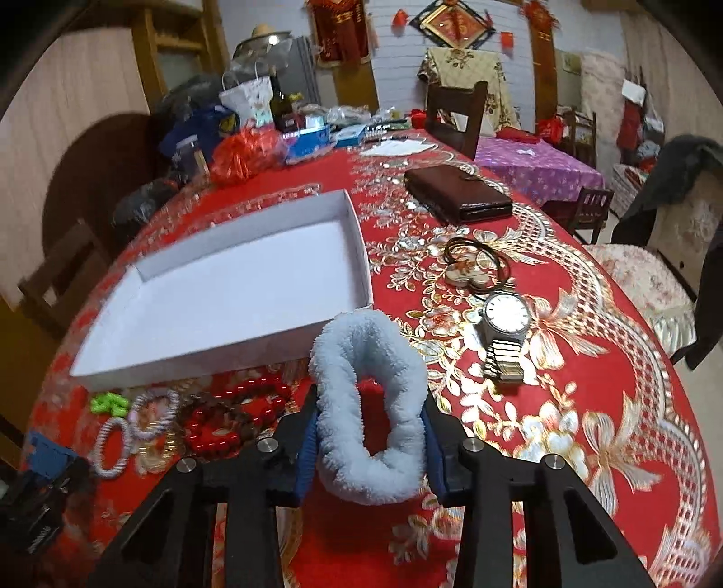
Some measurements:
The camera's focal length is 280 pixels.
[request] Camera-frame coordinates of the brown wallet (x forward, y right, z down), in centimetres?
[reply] (28.3, 10.8, -14.2)
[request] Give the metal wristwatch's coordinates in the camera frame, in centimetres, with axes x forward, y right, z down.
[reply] (16.2, 8.9, 0.4)
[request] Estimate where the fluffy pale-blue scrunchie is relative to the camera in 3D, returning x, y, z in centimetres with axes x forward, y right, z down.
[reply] (11.8, -0.1, 1.0)
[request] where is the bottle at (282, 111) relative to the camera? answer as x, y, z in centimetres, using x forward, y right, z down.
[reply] (72.1, -27.6, -71.2)
